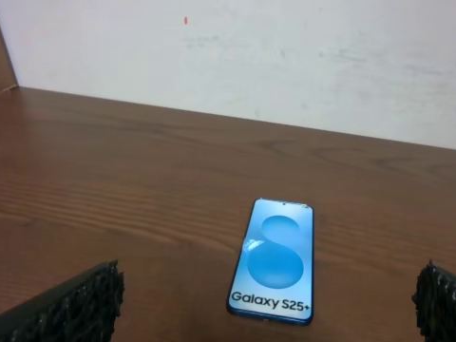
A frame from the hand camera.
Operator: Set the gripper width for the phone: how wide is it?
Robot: 7.3 centimeters
